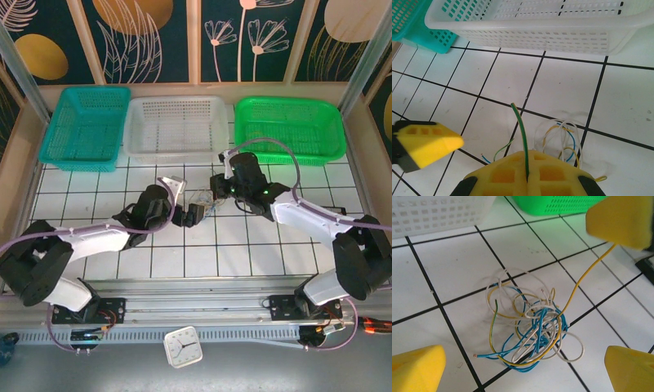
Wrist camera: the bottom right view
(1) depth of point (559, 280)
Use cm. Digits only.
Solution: 26.3
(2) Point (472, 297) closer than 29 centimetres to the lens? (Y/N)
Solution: Y
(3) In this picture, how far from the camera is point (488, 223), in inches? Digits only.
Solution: 11.0
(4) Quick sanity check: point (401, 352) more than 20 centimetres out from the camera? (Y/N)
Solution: N
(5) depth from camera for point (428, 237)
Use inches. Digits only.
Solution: 8.9
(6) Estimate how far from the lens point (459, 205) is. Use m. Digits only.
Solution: 0.201
